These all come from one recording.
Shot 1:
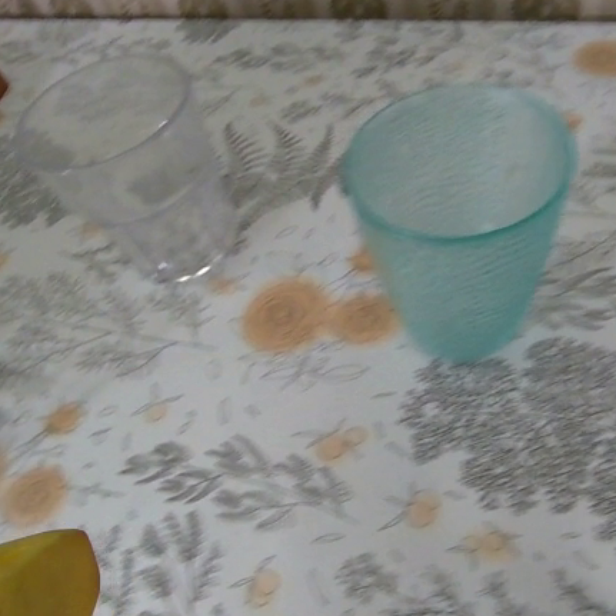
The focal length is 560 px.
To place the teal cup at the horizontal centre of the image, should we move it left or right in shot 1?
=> left
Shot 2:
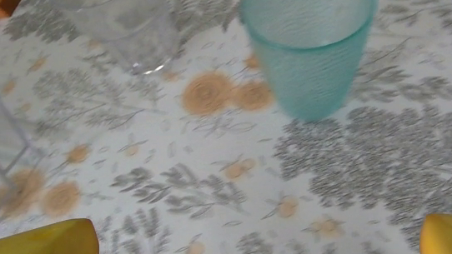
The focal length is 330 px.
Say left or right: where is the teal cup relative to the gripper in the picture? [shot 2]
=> right
